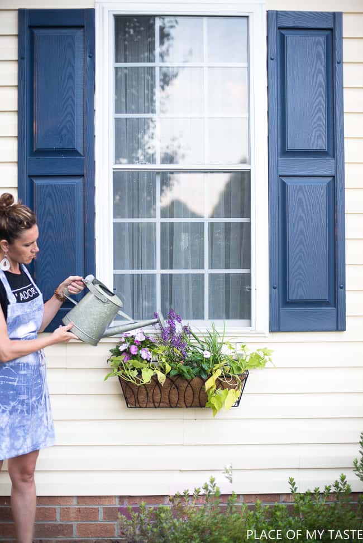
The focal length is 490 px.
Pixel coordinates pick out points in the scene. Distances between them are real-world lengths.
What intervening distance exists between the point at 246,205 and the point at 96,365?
1192 mm

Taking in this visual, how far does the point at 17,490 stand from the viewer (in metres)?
2.23

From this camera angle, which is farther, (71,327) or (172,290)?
(172,290)

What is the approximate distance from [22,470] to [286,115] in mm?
2213

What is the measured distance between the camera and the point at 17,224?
2.06 meters

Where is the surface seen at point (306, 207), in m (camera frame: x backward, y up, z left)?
(-2.64, 0.34, -0.67)

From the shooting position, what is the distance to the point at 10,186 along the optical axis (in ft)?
8.61

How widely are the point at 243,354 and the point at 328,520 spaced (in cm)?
88

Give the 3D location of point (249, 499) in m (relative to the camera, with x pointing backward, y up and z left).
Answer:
(-2.63, -1.23, -0.37)

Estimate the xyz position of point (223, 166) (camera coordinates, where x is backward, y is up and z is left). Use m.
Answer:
(-2.69, 0.57, -0.23)

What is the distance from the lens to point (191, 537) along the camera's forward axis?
2.25 metres

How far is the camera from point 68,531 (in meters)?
2.60

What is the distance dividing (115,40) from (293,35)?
0.97 meters

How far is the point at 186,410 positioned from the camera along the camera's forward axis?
2.61 meters

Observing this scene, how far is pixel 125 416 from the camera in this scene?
2.61 meters

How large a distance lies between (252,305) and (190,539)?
3.86 feet

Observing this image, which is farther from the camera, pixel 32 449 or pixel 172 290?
pixel 172 290

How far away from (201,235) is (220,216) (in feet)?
0.50

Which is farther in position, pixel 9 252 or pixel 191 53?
pixel 191 53

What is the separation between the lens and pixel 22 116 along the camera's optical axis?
2600mm

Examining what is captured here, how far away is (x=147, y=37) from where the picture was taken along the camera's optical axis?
2717 millimetres
